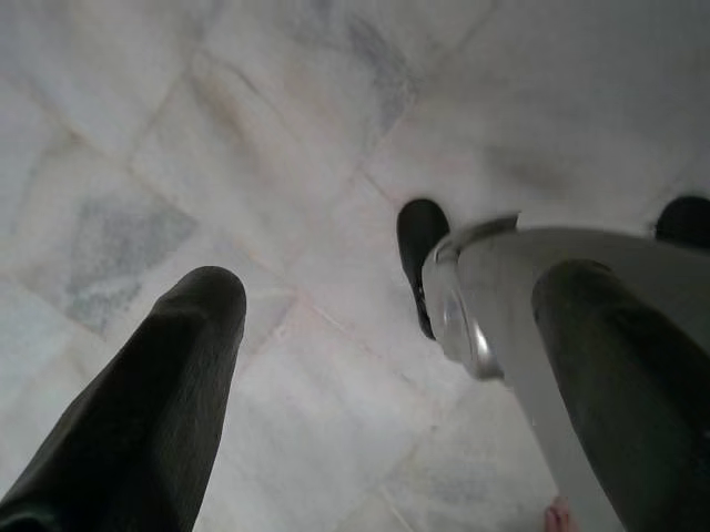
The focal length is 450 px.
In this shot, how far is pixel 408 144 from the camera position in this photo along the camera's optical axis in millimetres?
578

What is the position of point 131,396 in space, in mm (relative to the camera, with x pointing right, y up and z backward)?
(-30, -17, -60)

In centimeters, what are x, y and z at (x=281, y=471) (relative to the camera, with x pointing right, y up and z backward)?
(-11.2, -30.0, -65.7)

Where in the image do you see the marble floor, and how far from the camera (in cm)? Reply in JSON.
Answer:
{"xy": [221, 132], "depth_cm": 59.5}

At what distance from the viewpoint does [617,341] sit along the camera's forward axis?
0.237 ft

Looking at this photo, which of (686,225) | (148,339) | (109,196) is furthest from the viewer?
(109,196)

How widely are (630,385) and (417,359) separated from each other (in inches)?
22.07

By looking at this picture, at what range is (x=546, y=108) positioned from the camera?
1.829 feet

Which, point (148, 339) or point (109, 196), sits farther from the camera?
point (109, 196)

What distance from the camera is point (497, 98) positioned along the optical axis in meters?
0.56

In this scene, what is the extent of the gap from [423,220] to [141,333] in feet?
1.69

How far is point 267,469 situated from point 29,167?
54.3cm

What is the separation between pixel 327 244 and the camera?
60.5cm

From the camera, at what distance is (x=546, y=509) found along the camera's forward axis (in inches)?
24.71

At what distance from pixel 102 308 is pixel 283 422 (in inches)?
12.06

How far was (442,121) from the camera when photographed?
0.57 m

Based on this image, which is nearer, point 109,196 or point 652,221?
point 652,221

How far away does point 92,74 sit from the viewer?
1.963 ft
